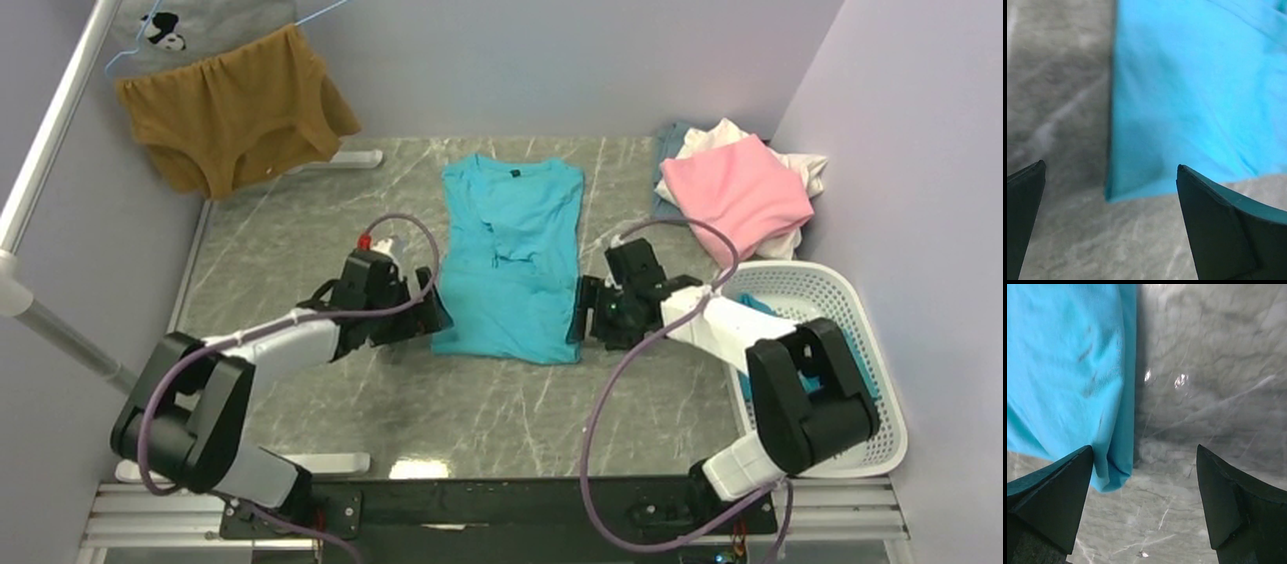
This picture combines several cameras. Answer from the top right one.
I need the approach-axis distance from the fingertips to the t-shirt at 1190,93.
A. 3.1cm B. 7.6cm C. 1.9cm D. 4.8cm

B

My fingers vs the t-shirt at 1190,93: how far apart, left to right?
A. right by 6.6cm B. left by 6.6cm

A

